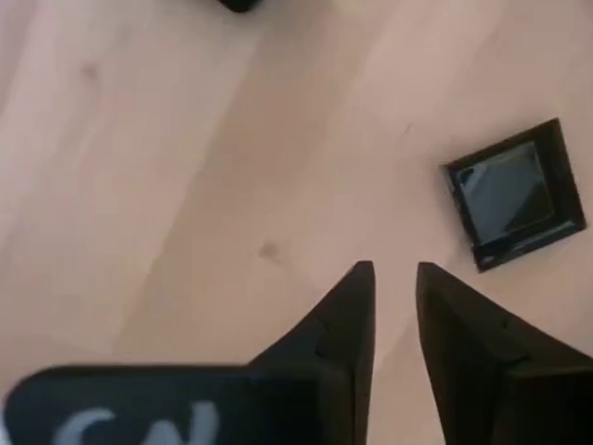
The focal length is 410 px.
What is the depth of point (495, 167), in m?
0.21
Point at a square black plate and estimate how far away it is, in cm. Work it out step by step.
Location: (510, 181)
Edges: (461, 219), (570, 173)
Size in the image = √((570 - 461)² + (219 - 173)²) = 118 px
True size ≈ 6.1 cm
Distance = focal length · true size / size in the image = 410 · 6.1 / 118 = 21.2 cm
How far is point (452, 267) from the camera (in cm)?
23.1
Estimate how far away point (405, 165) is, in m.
0.21
